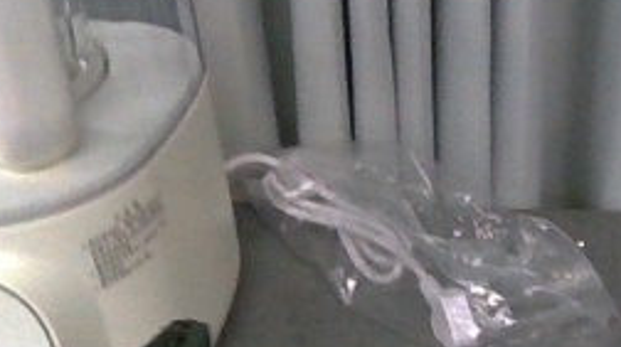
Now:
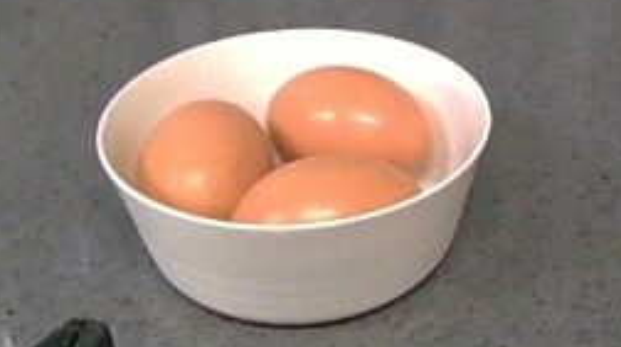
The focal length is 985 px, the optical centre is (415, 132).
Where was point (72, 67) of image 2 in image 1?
out of view
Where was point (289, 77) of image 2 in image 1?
out of view
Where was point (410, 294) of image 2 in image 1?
out of view
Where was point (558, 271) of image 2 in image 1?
out of view
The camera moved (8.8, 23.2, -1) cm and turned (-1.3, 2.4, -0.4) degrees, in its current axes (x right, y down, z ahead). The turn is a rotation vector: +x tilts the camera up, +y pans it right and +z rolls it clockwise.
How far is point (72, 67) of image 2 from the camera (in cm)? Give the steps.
Match in image 1: out of view, so can't triangulate
Estimated depth ≈ 42.9 cm
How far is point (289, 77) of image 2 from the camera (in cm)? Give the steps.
Match in image 1: out of view, so can't triangulate
Estimated depth ≈ 34.6 cm
